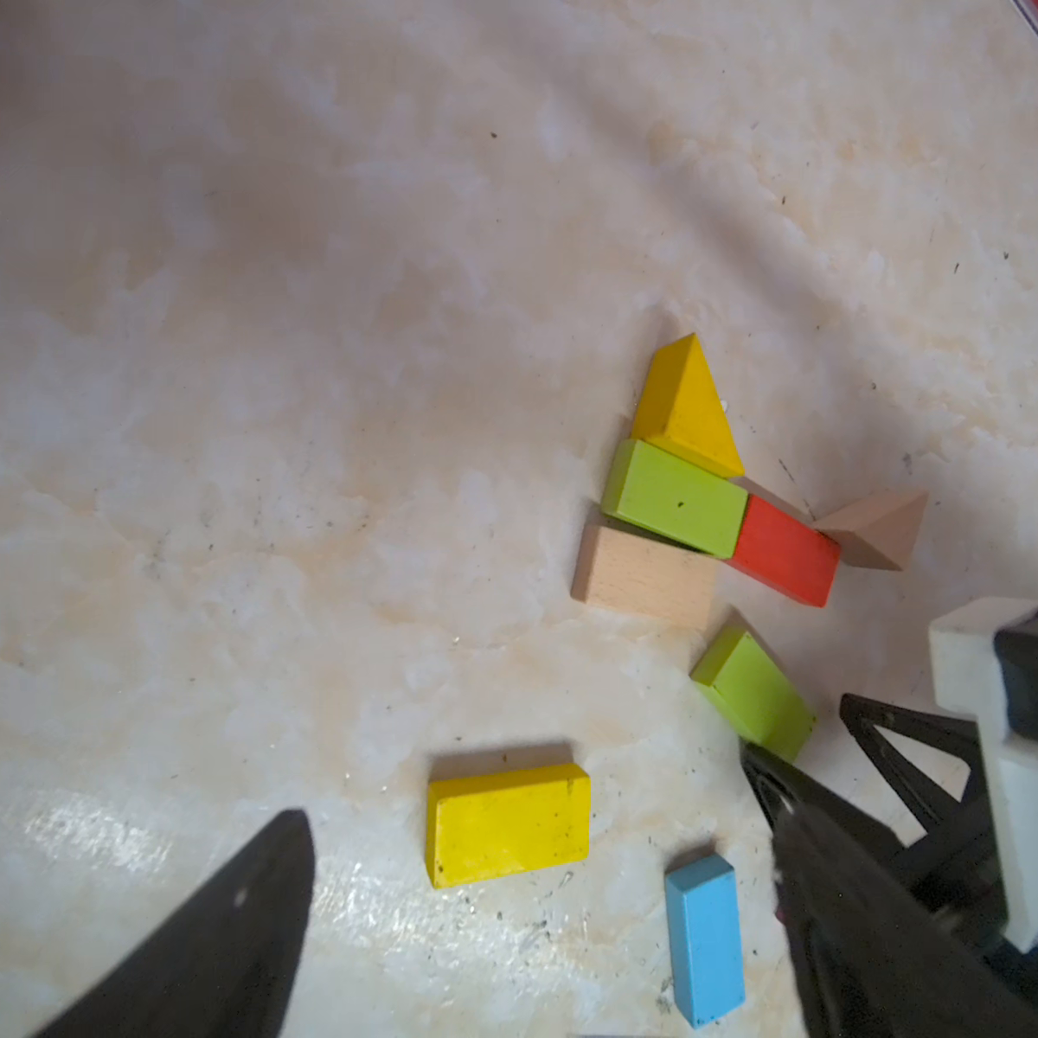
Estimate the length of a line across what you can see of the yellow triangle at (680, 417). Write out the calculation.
Physical size ≈ 3.7 cm
Opposite edges: (631, 435), (721, 403)
Apparent size = √((721 - 631)² + (435 - 403)²) = 96 px
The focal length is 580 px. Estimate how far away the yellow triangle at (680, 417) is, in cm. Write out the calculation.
Distance from the camera = focal length × physical size / apparent size = 580 × 3.7 / 96 = 22.4 cm
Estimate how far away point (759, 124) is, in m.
0.275
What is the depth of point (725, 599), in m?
0.268
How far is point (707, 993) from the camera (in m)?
0.247
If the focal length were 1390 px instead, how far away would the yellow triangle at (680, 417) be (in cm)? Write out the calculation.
Distance from the camera = focal length × physical size / apparent size = 1390 × 3.7 / 96 = 53.6 cm
